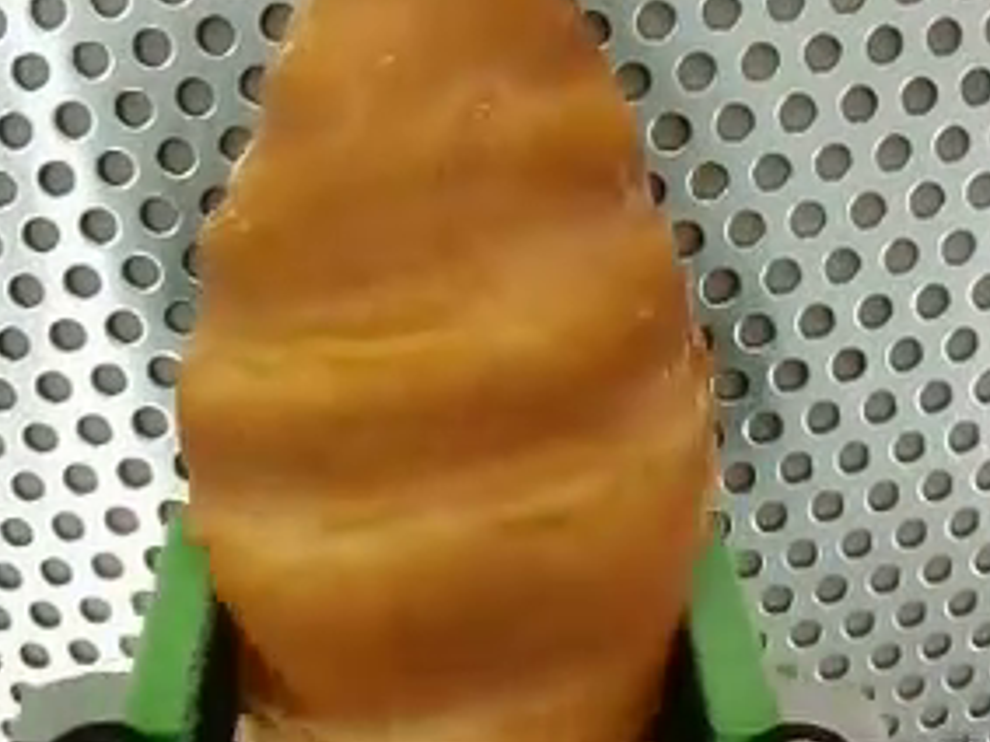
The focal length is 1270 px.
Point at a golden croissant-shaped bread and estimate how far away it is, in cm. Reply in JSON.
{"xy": [446, 404], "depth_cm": 11.5}
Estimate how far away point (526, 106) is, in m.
0.120
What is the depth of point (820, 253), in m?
0.158
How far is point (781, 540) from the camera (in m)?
0.169
